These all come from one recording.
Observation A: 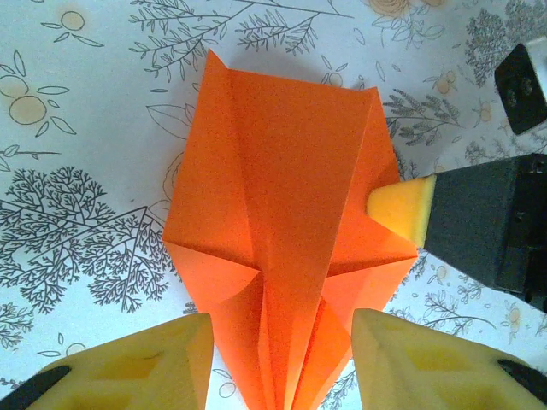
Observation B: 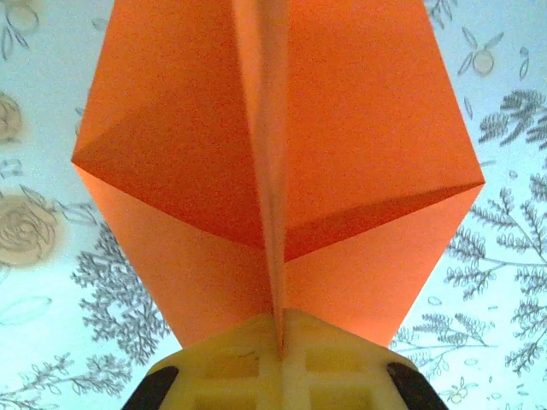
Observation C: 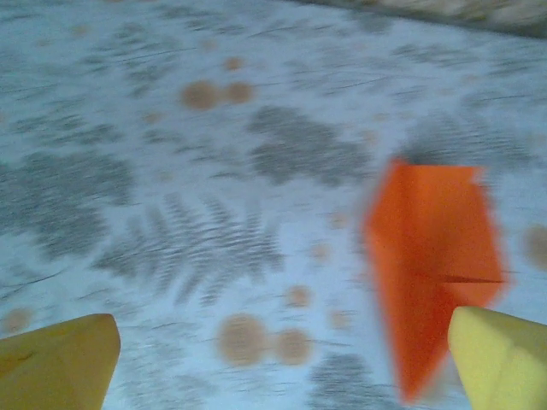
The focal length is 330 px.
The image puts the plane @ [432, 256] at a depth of 0.291 meters.
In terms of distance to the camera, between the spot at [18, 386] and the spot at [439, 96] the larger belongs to the spot at [439, 96].
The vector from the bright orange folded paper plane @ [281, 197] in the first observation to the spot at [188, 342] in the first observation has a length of 0.087 meters.
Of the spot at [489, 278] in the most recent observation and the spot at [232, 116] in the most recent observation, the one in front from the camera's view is the spot at [489, 278] in the most recent observation.
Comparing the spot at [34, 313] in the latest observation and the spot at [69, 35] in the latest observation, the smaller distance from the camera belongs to the spot at [34, 313] in the latest observation.
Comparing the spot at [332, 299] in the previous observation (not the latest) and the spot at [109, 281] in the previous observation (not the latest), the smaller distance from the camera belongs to the spot at [332, 299] in the previous observation (not the latest).
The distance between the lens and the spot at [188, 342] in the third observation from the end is 0.073 meters.
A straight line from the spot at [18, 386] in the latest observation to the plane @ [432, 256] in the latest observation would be 0.294 meters long.
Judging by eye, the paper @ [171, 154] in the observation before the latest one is 0.081 meters from the camera.
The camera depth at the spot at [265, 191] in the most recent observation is 0.311 meters.
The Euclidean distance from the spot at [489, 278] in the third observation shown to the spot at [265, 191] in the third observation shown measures 0.211 meters.
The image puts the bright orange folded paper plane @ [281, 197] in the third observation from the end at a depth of 0.150 meters.
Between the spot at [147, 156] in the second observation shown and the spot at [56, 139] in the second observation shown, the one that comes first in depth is the spot at [147, 156] in the second observation shown.
